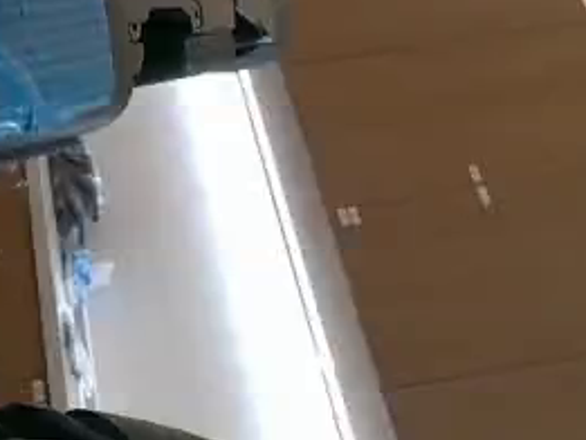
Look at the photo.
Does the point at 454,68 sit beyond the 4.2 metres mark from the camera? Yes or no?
no
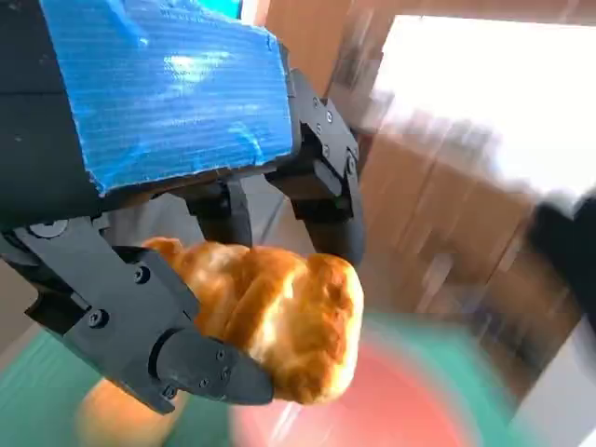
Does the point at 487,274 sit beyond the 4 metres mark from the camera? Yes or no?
no
